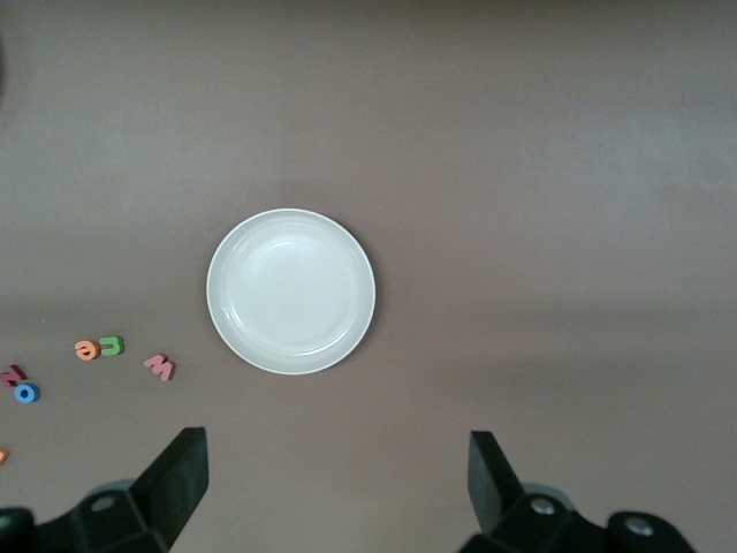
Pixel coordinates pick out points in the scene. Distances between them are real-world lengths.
Between the point at x=396, y=308 and the point at x=29, y=221, the distance is 46 cm.
Relative to the camera, the point at x=639, y=417 sits at a depth of 56 cm.
Along the camera's viewing axis, the point at x=29, y=221 is 54 cm out.
The range from the camera to the point at x=456, y=76 is 51 cm.
